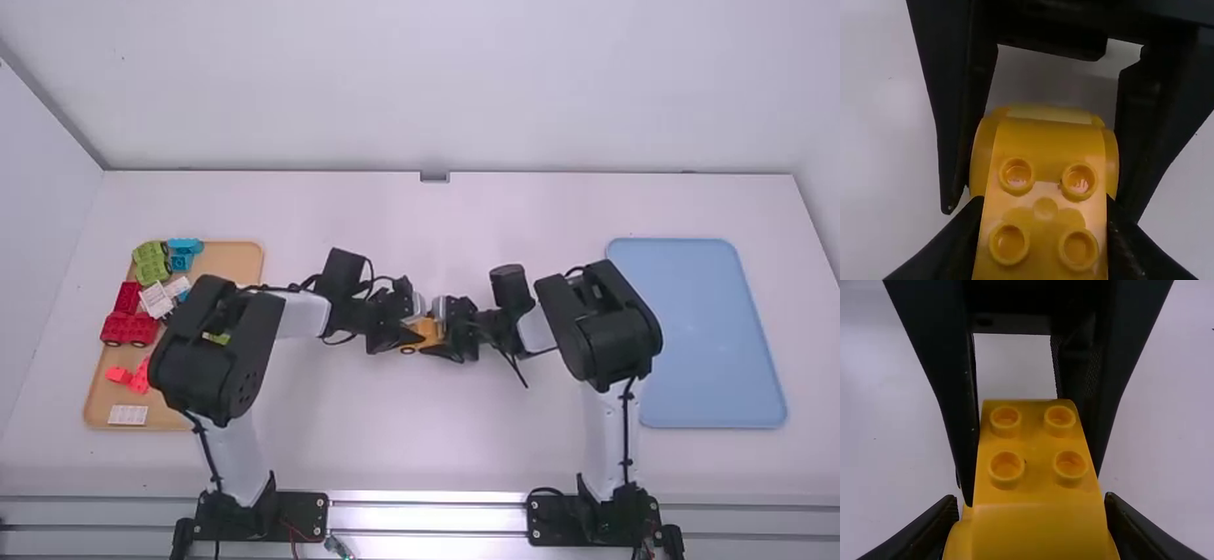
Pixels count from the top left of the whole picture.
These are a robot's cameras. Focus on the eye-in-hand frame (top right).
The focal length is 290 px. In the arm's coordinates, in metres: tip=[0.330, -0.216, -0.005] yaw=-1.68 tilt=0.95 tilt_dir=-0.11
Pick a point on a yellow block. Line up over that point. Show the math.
Yellow block: pixel (1045, 169)
Spot straight below the gripper: (1040, 210)
Gap right in the picture: about 0.001 m
Gap up in the picture: about 0.008 m
Picture right, in the arm's axes = (cos(yaw), sin(yaw)) = (cos(-1.68), sin(-1.68)) = (-0.109, -0.994)
Picture up, in the arm's axes = (-sin(yaw), cos(yaw)) = (0.994, -0.109)
Move = gap right * picture right + gap up * picture up = 0.001 * (-0.109, -0.994) + 0.008 * (0.994, -0.109) = (0.008, -0.002) m
Target = tip + move = (0.330, -0.216) + (0.008, -0.002) = (0.338, -0.218) m
Distance to move = sqrt(0.008^2 + (-0.002)^2) = 0.008 m
Already lined up (within 0.02 m)? 0.008 < 0.02, so yes
